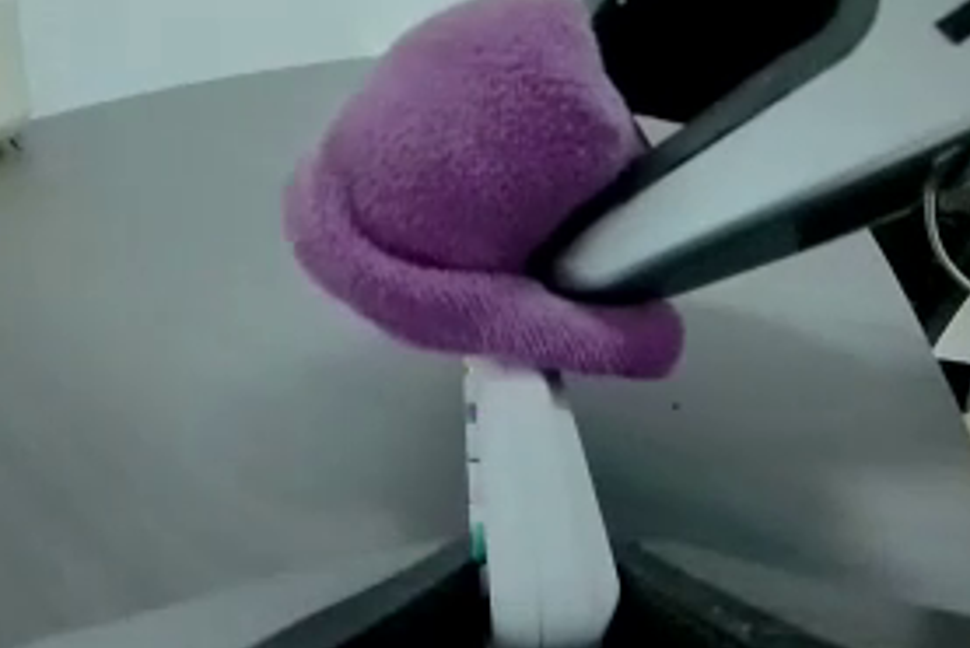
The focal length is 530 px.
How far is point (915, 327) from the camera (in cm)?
23.9
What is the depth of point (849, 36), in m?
0.08
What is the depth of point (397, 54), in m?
0.09
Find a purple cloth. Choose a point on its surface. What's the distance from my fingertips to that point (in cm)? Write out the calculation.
Where the fingertips would meet: at (566, 531), depth: about 11.0 cm
Purple cloth: at (492, 127), depth: about 7.9 cm
Ahead = object depth - fingertip depth = 7.9 - 11.0 = -3.1 cm
Right of the fingertips: about -1.4 cm
Down from the fingertips: about -7.8 cm
Straight-line distance = sqrt(ahead^2 + right^2 + down^2) = sqrt((-3.1)^2 + (-1.4)^2 + (-7.8)^2) = 8.5 cm
